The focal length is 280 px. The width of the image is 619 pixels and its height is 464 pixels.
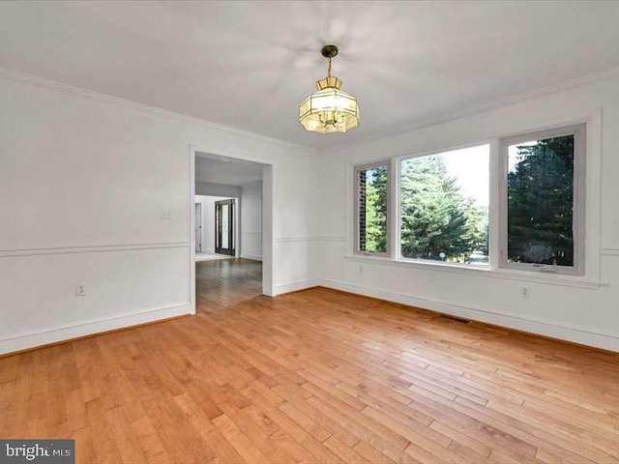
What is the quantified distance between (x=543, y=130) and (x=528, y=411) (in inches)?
114

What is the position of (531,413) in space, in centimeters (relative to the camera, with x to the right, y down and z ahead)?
(148, 121, 184)

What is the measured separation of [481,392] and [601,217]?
2225 mm

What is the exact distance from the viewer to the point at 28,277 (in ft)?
9.09

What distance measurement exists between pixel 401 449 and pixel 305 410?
634 mm

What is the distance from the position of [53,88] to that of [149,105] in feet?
2.87

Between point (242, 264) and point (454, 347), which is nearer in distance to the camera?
point (454, 347)

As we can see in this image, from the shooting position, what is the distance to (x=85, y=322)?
306 centimetres

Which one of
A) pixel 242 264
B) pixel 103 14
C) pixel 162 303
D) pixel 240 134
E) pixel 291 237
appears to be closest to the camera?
pixel 103 14

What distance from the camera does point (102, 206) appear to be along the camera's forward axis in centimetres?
318

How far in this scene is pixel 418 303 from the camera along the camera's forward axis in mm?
4109

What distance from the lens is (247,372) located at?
2.34 m

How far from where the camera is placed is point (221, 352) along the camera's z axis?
107 inches

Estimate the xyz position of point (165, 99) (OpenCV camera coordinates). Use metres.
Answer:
(-1.68, -1.55, 3.23)

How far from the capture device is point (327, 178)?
5469 millimetres

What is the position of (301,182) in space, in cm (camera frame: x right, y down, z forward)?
(-16, -96, 531)

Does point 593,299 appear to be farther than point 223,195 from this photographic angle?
No

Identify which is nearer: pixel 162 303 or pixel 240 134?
pixel 162 303

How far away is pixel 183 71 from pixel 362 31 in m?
1.70

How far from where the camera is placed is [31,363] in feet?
8.11

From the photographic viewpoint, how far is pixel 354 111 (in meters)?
2.17

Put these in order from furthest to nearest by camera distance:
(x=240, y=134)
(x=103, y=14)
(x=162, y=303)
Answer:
(x=240, y=134) → (x=162, y=303) → (x=103, y=14)

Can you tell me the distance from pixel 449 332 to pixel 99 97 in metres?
4.81
